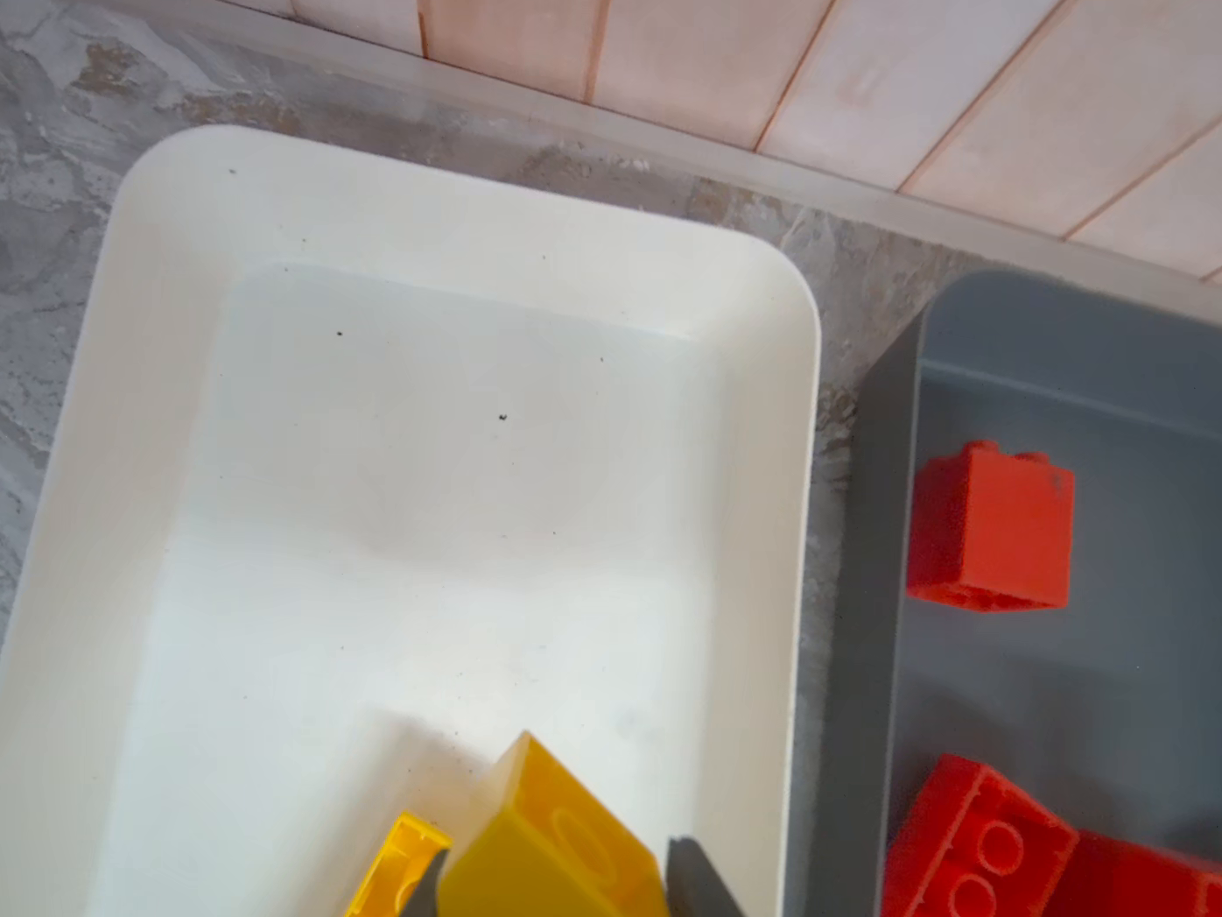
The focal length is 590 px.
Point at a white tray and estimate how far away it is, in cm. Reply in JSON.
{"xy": [426, 483], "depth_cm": 18.5}
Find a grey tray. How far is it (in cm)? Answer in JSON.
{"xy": [1203, 708], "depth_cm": 20.6}
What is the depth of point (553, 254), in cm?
17.6
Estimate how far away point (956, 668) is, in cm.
19.8
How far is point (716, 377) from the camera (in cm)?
19.7
